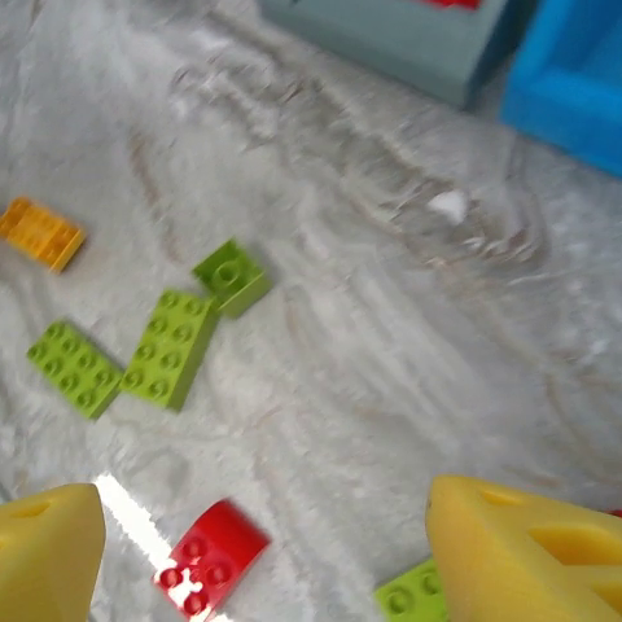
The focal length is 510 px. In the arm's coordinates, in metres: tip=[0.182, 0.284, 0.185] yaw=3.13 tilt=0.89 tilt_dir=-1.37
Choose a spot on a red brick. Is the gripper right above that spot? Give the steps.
Red brick: at (211, 557)
Going straight down, the gripper lands at: (349, 523)
Error right in the picture ≈ -0.063 m
Error up in the picture ≈ -0.014 m
Picture right, in the arm's axes = (cos(yaw), sin(yaw)) = (cos(3.13), sin(3.13)) = (-1.000, 0.012)
Picture up, in the arm's axes = (-sin(yaw), cos(yaw)) = (-0.012, -1.000)
Move = error right × picture right + error up × picture up = -0.063 × (-1.000, 0.012) + (-0.014) × (-0.012, -1.000) = (0.063, 0.013) m
New position = tip + move = (0.182, 0.284) + (0.063, 0.013) = (0.245, 0.297) m
Length of the move = √(0.063² + 0.013²) = 0.064 m
Lined up (within 0.02 m)? 0.064 ≥ 0.02, so no
